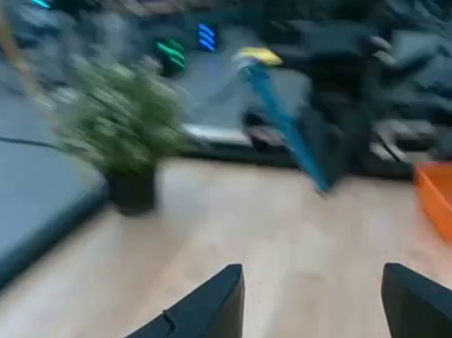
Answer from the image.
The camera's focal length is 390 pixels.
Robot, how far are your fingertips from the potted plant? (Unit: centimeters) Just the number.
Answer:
42.1
